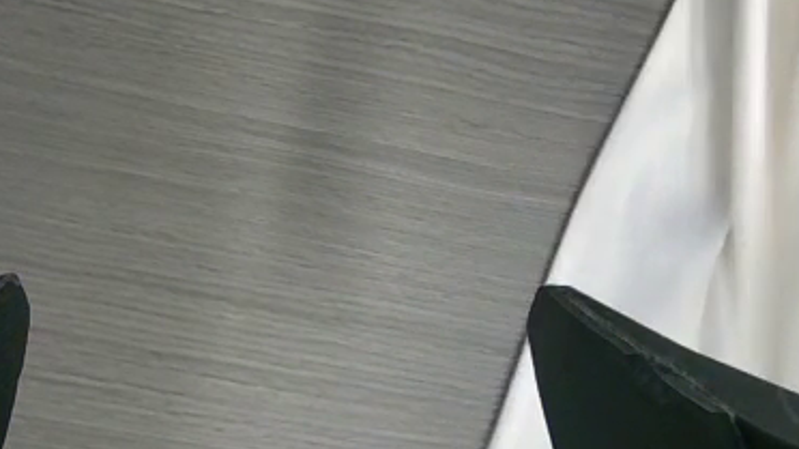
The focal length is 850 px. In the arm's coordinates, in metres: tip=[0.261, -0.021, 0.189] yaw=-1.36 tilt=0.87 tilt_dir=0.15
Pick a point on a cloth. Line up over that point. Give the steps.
Cloth: pixel (782, 211)
Where the gripper would land: (259, 238)
Gap right in the image ≈ 0.213 m
Gap up in the image ≈ 0.009 m
Image right, in the arm's axes = (cos(yaw), sin(yaw)) = (cos(-1.36), sin(-1.36)) = (0.209, -0.978)
Image up, in the arm's axes = (-sin(yaw), cos(yaw)) = (0.978, 0.209)
Move = gap right × image right + gap up × image up = 0.213 × (0.209, -0.978) + 0.009 × (0.978, 0.209) = (0.053, -0.206) m
Goal = tip + move = (0.261, -0.021) + (0.053, -0.206) = (0.314, -0.227) m
Length of the move = √(0.053² + (-0.206)²) = 0.213 m
Lined up before moving (within 0.02 m)? 0.213 ≥ 0.02, so no
